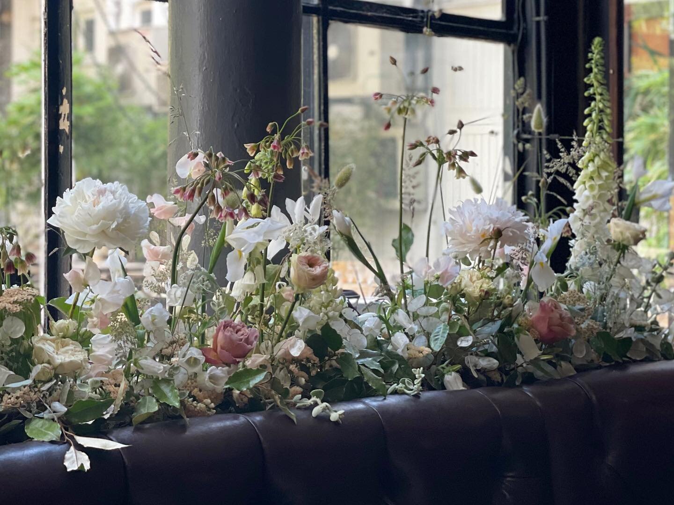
| the flower stem @ x=400, y=211 depth (from camera) | 175 centimeters. |
| est. distance pixel x=236, y=263 to pixel x=597, y=168 | 63 centimeters. |
| deeper object, pixel x=236, y=263 vs pixel x=597, y=168 | Pixel x=597, y=168. |
| pixel x=11, y=331 distance from viewpoint | 144 centimeters. |
| pixel x=43, y=378 distance from viewpoint | 144 centimeters. |
| Euclidean pixel x=43, y=378–the flower stem @ x=400, y=211 | 57 centimeters. |
